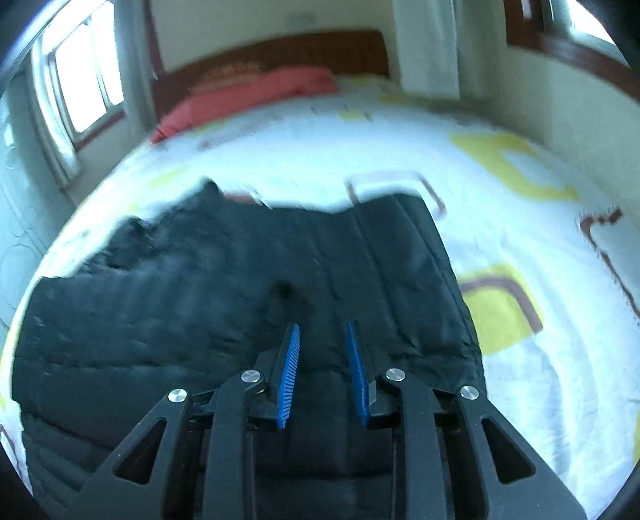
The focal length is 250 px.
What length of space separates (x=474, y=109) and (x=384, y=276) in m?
0.75

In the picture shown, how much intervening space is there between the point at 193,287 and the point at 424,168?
0.34 metres

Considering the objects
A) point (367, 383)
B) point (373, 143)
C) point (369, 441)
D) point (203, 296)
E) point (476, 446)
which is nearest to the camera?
point (476, 446)

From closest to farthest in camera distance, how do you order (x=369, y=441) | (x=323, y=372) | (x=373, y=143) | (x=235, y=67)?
(x=369, y=441), (x=323, y=372), (x=373, y=143), (x=235, y=67)

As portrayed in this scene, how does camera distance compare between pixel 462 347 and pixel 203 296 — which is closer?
pixel 462 347

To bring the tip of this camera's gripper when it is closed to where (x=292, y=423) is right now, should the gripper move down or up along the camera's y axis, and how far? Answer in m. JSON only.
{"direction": "down", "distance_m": 0.047}

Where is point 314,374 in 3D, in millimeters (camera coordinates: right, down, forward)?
(-5, 62, 136)

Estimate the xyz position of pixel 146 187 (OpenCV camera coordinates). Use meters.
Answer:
(-0.450, -0.208, 0.488)

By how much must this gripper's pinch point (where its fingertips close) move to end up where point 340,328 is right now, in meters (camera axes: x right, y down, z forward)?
(0.010, 0.000, 0.022)

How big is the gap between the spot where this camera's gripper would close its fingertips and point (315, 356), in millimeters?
22

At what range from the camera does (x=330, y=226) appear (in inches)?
8.52

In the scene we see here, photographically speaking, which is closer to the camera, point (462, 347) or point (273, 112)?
point (462, 347)

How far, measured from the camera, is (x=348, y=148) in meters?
0.41

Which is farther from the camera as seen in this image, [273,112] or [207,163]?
[273,112]

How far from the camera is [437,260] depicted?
0.17 meters

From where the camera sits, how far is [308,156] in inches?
15.81

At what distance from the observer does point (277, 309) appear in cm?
16.6

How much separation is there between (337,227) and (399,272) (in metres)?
0.07

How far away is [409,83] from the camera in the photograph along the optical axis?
0.46m

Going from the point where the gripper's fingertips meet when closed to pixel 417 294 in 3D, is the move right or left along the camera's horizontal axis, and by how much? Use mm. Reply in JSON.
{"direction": "right", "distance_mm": 61}

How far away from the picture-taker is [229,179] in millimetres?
395

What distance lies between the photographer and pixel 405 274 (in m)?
0.16

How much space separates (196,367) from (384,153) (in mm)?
400

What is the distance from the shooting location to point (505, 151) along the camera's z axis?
361mm

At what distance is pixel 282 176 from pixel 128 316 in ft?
0.96

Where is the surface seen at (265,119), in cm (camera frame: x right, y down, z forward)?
(-18.0, -46.8, 65.6)

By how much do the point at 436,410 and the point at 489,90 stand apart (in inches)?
30.71
